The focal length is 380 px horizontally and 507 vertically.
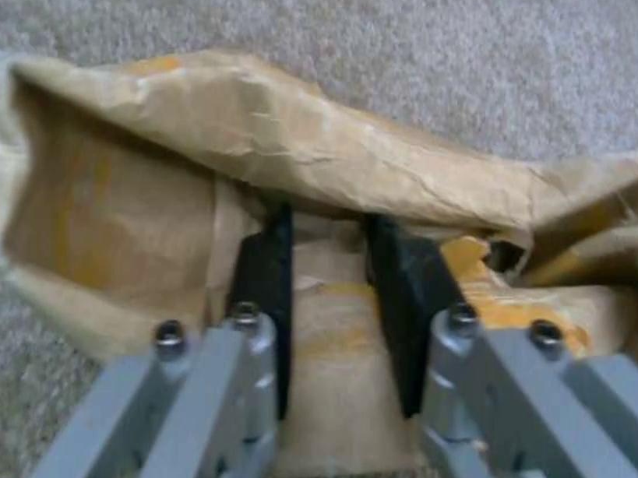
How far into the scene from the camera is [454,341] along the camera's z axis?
0.082 meters

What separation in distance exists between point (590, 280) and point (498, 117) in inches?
3.29

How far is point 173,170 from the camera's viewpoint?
0.362 ft

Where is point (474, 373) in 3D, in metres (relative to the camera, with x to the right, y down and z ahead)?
(0.031, 0.020, 0.078)

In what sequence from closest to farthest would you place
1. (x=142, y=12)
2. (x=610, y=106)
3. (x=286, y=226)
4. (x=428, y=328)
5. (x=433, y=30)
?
(x=428, y=328) < (x=286, y=226) < (x=142, y=12) < (x=433, y=30) < (x=610, y=106)

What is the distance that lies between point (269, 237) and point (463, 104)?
125 millimetres

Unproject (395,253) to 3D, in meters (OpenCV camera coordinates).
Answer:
(0.021, 0.003, 0.105)

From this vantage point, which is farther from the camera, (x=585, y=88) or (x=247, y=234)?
(x=585, y=88)

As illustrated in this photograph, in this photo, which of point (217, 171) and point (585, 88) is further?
point (585, 88)

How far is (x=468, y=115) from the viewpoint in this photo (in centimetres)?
18.5

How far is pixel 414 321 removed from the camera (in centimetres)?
9.0

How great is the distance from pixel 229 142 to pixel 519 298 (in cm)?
9.5

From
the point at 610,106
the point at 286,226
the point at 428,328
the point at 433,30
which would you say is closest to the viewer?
the point at 428,328

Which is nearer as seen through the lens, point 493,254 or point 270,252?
point 270,252

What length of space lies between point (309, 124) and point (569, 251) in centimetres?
9.5

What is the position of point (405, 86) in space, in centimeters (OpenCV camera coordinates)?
(4.0, -5.3, 17.8)

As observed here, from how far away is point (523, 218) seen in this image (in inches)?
4.98

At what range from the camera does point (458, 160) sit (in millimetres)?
124

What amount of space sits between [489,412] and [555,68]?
0.720 ft

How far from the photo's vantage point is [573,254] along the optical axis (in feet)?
0.425

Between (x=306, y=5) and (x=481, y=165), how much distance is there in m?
0.095

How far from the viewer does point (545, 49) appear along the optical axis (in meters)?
0.238

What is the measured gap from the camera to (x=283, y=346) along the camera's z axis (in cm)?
8.9
